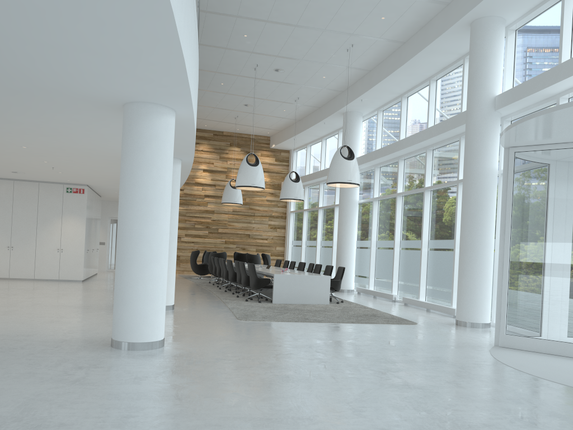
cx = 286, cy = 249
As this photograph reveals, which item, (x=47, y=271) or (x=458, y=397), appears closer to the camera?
(x=458, y=397)

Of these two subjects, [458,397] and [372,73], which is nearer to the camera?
[458,397]

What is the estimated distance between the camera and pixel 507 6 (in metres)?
9.37

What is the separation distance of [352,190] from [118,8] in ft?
44.5

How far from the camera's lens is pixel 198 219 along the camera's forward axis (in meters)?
22.9

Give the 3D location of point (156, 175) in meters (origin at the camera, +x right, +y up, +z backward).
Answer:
(-1.63, 0.93, -6.25)

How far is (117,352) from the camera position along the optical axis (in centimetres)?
604

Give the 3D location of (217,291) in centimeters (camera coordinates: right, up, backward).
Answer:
(-202, -125, -1453)

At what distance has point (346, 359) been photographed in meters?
6.28

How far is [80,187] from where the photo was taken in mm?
15726

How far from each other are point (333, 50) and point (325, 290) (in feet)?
20.8

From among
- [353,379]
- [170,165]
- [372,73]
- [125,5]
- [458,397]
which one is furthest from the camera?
[372,73]

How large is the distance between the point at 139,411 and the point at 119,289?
2.59 meters

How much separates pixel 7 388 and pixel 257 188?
1071 cm

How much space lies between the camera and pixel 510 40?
33.3ft

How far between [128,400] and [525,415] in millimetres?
3454

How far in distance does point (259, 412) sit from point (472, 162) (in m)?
7.65

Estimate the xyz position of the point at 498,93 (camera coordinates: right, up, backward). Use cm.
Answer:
(419, 309, -981)

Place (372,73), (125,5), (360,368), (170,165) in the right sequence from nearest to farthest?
(125,5) → (360,368) → (170,165) → (372,73)

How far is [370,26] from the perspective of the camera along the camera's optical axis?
11.7 m

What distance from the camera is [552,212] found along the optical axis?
7392 mm

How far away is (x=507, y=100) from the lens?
9393 millimetres
